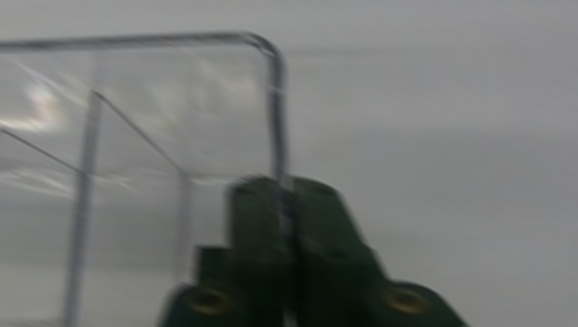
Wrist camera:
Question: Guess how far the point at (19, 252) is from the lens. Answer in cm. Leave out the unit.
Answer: 18.3

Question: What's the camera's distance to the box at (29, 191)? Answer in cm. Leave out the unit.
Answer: 18.9

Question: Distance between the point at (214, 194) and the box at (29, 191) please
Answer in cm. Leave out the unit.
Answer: 7.4

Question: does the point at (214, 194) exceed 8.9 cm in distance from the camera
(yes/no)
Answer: yes

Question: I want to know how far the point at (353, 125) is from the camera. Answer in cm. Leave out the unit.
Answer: 18.9

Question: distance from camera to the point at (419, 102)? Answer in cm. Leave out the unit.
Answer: 18.9

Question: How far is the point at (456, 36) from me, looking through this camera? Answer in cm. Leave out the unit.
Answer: 19.4

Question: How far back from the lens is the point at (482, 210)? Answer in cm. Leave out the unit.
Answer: 17.9

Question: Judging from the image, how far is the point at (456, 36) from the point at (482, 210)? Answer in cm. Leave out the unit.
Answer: 6.4

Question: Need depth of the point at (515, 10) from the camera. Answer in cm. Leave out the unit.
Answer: 19.5

